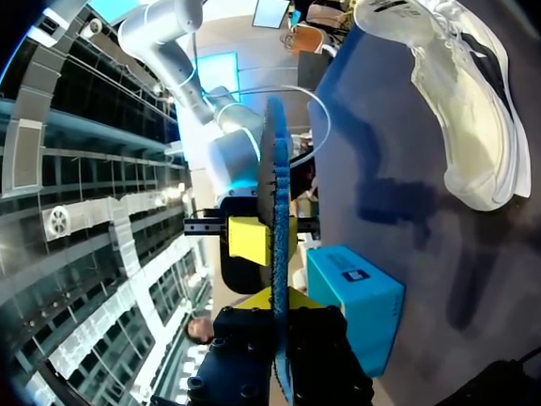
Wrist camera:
estimated depth of the spot at pixel (406, 108) ... 0.3 m
estimated depth of the spot at pixel (132, 186) ... 4.5 m
estimated depth of the spot at pixel (118, 204) ... 3.6 m
